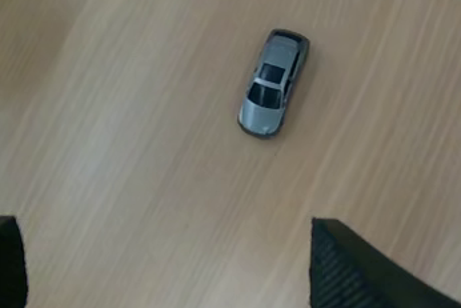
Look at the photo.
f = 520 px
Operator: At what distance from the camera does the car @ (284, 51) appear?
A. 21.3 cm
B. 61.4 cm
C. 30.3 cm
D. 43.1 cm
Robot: C
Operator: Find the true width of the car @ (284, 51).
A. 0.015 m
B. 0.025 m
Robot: B
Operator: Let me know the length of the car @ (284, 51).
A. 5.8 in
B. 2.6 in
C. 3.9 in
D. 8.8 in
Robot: B
